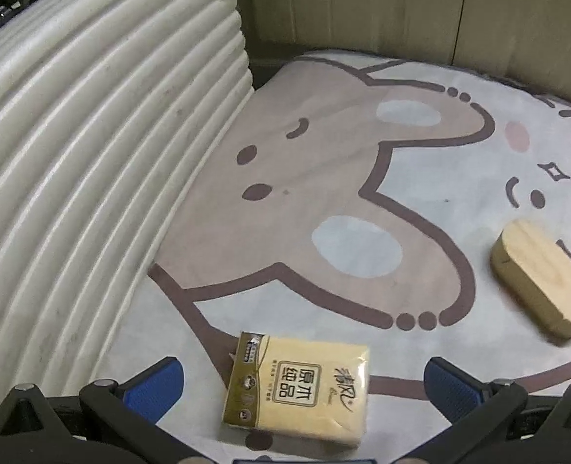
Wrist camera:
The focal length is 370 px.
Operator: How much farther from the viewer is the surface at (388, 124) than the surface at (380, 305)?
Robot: 10.2 centimetres
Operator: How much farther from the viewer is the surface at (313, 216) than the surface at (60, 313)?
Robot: 7.3 centimetres
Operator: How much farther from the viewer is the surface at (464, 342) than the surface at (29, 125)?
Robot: 4.6 centimetres
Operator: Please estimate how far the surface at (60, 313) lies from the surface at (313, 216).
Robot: 18.9 centimetres
